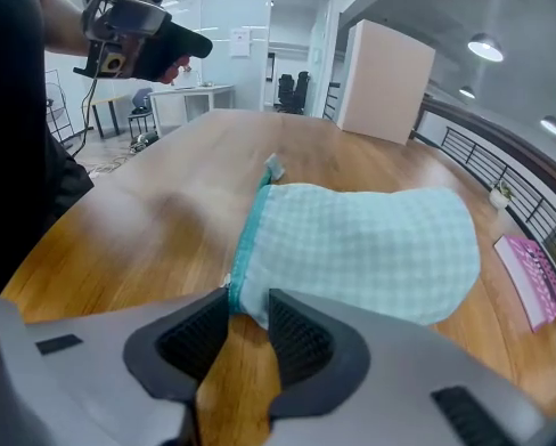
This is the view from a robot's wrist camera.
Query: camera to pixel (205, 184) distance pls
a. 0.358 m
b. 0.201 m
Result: b. 0.201 m
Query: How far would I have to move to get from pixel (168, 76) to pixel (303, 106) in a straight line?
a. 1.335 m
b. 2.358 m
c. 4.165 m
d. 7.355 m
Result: c. 4.165 m
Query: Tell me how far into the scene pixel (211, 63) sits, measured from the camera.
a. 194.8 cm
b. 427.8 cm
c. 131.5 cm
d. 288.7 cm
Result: a. 194.8 cm
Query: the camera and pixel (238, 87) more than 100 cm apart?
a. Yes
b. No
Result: a. Yes
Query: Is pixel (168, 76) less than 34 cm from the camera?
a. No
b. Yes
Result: b. Yes
